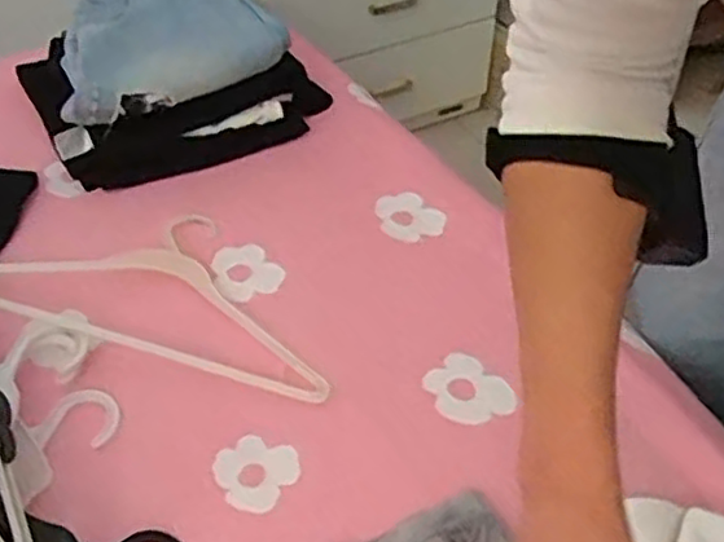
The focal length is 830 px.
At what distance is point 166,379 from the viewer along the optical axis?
0.732 metres

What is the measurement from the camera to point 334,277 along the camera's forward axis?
0.858 meters

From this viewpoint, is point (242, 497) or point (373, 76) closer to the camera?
point (242, 497)

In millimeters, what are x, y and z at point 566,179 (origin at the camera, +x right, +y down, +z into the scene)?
(96, -44, 399)

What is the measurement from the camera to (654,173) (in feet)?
1.386

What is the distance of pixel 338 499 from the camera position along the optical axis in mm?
695

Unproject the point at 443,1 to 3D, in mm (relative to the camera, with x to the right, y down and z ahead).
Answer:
(164, -547, 1686)

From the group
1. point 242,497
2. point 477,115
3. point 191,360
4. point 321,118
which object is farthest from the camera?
point 477,115

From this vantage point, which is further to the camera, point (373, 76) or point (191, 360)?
point (373, 76)

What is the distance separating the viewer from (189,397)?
2.385 feet

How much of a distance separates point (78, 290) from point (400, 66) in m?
1.071

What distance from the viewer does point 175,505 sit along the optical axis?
2.132ft

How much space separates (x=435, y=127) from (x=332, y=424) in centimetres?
118.4

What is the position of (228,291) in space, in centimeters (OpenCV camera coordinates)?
(-13.0, 2.0, 80.1)

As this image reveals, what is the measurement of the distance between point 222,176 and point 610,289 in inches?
24.51

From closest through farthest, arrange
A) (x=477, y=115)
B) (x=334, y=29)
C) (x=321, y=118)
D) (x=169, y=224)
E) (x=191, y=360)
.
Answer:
(x=191, y=360) < (x=169, y=224) < (x=321, y=118) < (x=334, y=29) < (x=477, y=115)

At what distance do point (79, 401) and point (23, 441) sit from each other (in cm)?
5.6

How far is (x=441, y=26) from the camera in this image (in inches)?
67.58

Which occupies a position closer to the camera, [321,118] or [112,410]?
[112,410]

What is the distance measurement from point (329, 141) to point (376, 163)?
65mm

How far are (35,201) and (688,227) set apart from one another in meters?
0.706

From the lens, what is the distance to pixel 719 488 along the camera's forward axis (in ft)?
2.186

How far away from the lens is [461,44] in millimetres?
1771
